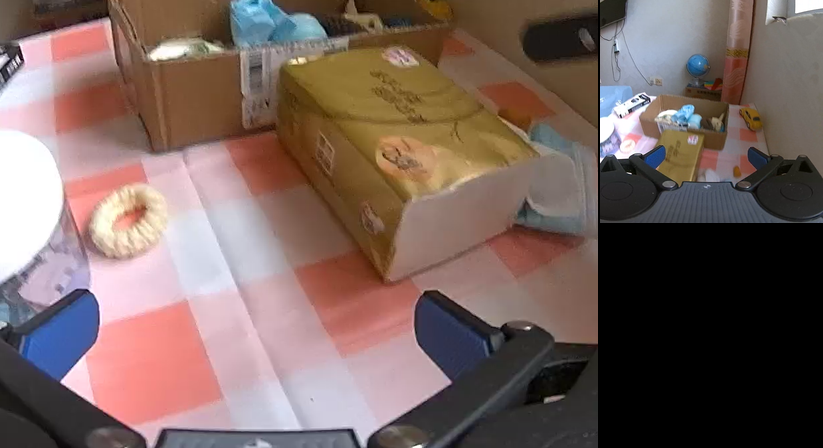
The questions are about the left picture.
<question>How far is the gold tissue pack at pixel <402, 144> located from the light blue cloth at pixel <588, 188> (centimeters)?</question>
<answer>I'd say 13.7 centimeters.</answer>
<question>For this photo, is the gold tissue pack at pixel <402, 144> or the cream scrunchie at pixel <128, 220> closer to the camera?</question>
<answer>The gold tissue pack is closer to the camera.</answer>
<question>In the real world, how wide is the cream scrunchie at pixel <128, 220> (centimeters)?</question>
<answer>I'd estimate 4.6 centimeters.</answer>
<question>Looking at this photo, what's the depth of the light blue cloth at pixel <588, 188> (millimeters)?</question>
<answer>It's 256 millimeters away.</answer>
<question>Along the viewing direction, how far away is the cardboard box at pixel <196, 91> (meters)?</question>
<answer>Depth: 0.296 meters.</answer>
